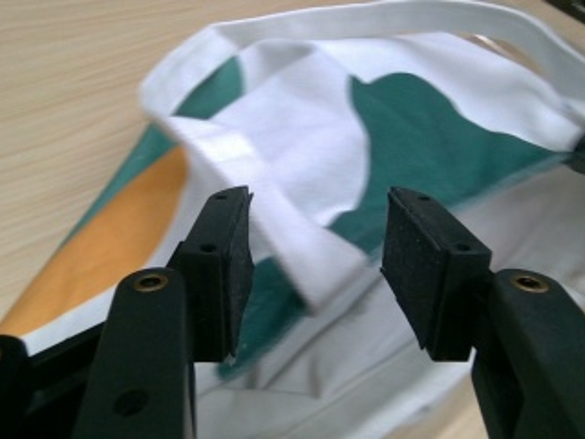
what is distance of the surface at <520, 229> to the camera
Use inches.
Answer: Around 10.4 inches.
the depth at the surface at <77, 41> in inches?
Answer: Around 13.9 inches.
Any idea how far the surface at <308, 357> is from the surface at <77, 41> in inches?
Answer: Around 13.5 inches.
